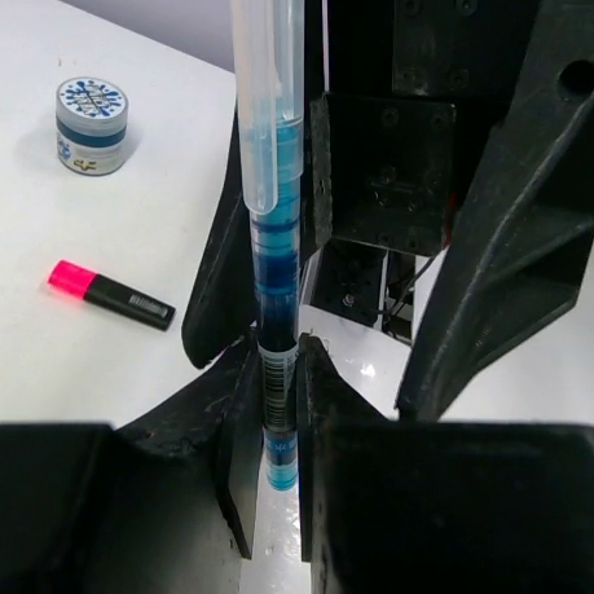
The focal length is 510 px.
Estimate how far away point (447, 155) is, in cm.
14.9
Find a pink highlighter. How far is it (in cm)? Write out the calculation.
Location: (110, 295)
Endpoints: (50, 271), (171, 319)
Span in pixels = √((171 − 50)² + (319 − 271)²) = 130 px
Real span ≈ 10.7 cm
Distance = focal length × real span / span in pixels = 510 × 10.7 / 130 = 42.0 cm
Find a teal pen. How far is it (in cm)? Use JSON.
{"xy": [276, 232], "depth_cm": 10.0}
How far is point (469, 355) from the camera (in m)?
0.12
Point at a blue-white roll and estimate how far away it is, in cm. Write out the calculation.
Location: (92, 124)
Endpoints: (92, 78), (92, 175)
Span in pixels = 175 − 78 = 97 px
Real span ≈ 9.1 cm
Distance = focal length × real span / span in pixels = 510 × 9.1 / 97 = 47.8 cm
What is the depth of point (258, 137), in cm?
8.9
